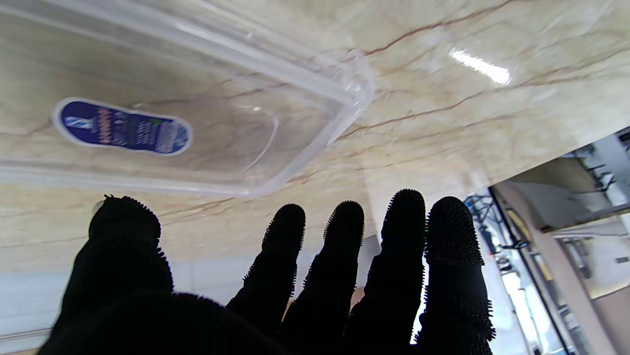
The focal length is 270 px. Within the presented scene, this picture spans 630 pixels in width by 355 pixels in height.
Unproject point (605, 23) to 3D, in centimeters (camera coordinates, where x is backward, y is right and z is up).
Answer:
(-13.0, 14.8, 8.1)

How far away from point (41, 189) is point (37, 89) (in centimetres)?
11.5

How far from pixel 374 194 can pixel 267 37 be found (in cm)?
23.9

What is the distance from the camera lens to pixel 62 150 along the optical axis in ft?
0.499

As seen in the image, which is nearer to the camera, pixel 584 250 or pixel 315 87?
pixel 315 87

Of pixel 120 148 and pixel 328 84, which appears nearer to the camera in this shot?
pixel 328 84

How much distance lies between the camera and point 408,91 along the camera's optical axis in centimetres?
15.4

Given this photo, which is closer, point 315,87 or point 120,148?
point 315,87

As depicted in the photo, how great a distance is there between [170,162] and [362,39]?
14.2cm

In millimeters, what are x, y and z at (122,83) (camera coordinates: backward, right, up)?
(-117, -81, 45)

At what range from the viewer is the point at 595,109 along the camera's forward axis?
209 mm

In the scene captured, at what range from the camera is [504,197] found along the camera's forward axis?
1.230 meters

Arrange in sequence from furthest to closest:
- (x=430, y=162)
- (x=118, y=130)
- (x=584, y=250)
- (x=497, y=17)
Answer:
(x=584, y=250)
(x=430, y=162)
(x=118, y=130)
(x=497, y=17)

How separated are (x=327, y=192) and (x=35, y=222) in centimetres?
27.1

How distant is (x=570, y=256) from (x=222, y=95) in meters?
1.691

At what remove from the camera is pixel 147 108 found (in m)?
0.133

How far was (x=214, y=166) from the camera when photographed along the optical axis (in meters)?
0.196

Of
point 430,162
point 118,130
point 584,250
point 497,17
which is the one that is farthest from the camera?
point 584,250

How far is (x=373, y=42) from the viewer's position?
0.119m

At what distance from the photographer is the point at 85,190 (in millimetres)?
199

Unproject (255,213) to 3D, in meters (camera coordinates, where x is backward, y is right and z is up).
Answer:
(-0.311, -0.061, -0.031)

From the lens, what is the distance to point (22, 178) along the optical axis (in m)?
0.171

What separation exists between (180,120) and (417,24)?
4.88 inches
